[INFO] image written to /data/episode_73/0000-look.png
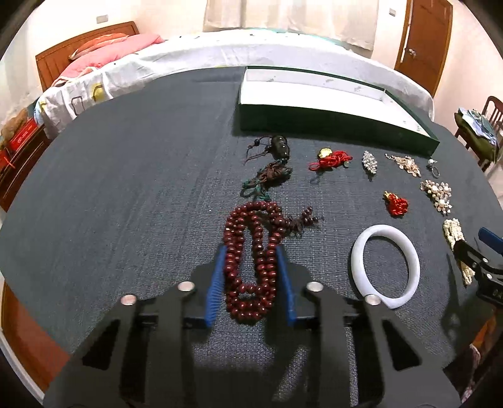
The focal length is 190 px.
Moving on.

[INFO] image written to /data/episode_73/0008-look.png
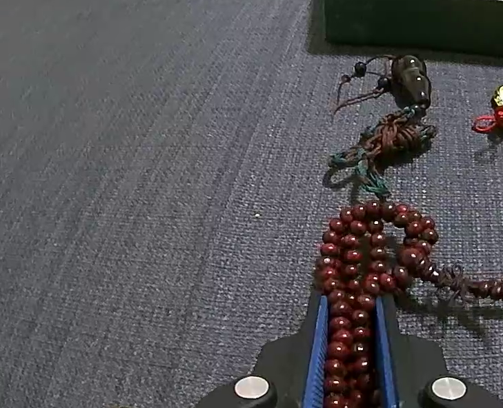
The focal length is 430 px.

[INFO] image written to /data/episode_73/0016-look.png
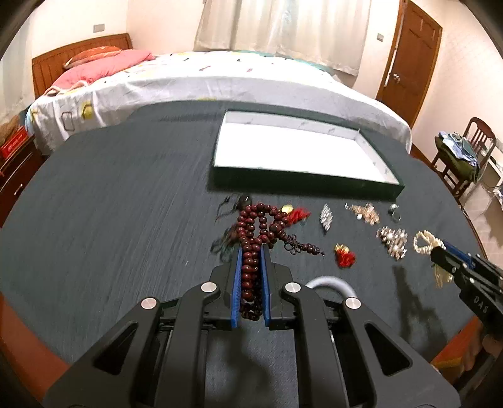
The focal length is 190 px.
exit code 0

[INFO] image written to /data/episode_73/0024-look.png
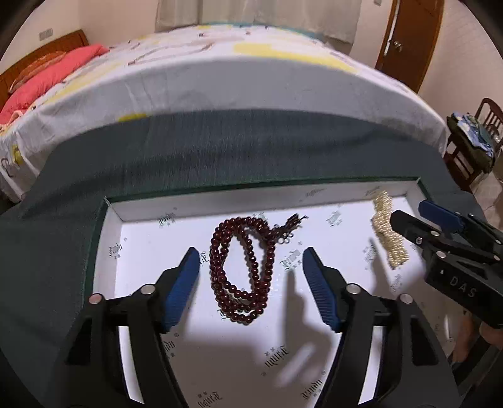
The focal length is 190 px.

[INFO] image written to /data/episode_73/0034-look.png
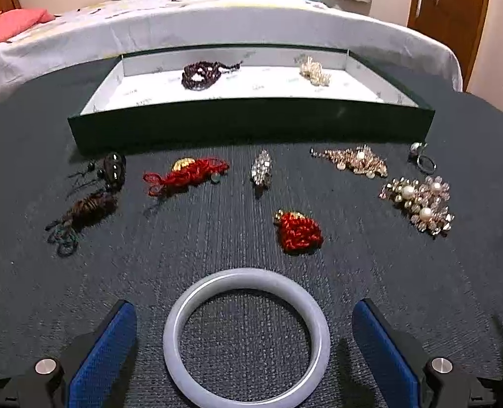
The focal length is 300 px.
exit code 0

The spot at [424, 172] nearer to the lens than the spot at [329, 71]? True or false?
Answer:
True
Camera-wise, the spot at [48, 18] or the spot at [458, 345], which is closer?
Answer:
The spot at [458, 345]
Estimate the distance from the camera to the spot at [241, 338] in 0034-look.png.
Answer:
12.1 centimetres
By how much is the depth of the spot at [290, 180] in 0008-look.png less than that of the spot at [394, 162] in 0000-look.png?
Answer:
3.7 centimetres
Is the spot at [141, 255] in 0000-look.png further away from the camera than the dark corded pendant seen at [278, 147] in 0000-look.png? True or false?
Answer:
False
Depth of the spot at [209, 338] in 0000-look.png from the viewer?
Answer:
9.3 centimetres
